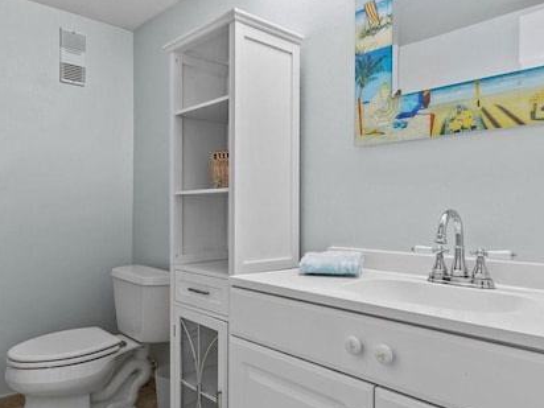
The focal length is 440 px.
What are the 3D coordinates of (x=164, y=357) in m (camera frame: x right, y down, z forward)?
(-0.63, 0.89, 2.49)

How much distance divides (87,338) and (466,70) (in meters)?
1.95

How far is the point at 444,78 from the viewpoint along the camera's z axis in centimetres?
143

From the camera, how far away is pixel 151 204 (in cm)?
261

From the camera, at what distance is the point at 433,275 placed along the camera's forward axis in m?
1.33

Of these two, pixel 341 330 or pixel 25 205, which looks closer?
pixel 341 330

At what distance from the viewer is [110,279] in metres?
2.65

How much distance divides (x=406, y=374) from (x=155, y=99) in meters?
2.14

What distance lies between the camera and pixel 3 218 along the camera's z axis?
2224mm

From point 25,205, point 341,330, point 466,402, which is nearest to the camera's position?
point 466,402

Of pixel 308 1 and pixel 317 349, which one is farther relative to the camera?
pixel 308 1

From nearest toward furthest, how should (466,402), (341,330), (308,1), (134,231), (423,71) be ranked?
(466,402) → (341,330) → (423,71) → (308,1) → (134,231)

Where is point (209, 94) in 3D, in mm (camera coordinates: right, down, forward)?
(-290, -499, 1974)

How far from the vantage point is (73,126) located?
2490 millimetres

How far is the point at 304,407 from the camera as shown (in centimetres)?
117

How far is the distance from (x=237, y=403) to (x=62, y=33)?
7.29ft

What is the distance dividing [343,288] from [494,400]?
0.49m

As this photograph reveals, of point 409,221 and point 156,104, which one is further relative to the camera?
point 156,104

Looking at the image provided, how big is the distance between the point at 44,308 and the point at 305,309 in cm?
186

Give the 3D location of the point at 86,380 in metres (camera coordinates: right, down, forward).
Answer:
(-0.82, 0.79, 1.87)

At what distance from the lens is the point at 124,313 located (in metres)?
2.25

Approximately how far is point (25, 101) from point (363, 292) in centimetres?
207

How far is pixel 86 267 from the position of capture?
255 centimetres
